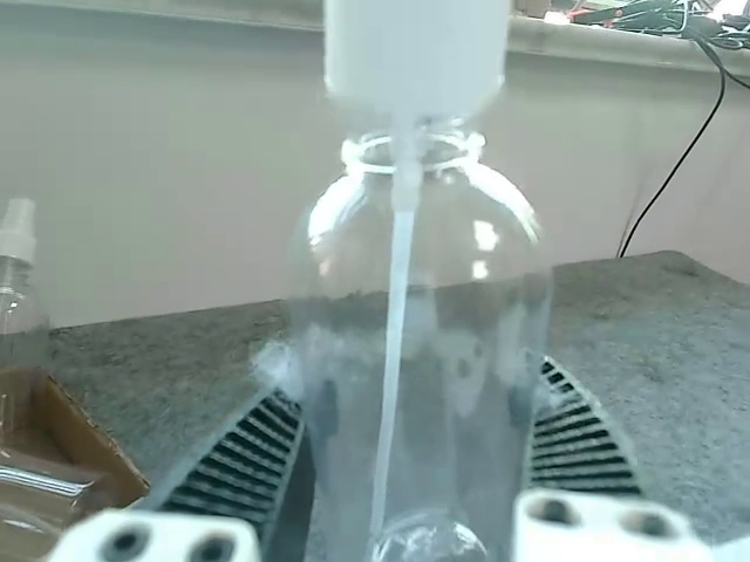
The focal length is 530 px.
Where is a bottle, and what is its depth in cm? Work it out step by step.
Location: (16, 365)
Opposite edges: (24, 199), (24, 419)
Apparent span = 419 - 199 = 220 px
Real span ≈ 12.3 cm
Distance from the camera = focal length × real span / apparent span = 530 × 12.3 / 220 = 29.6 cm
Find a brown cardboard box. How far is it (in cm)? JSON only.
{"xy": [55, 433], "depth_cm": 28.8}
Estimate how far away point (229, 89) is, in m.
0.408
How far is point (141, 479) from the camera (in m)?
0.226
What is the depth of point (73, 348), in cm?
37.0
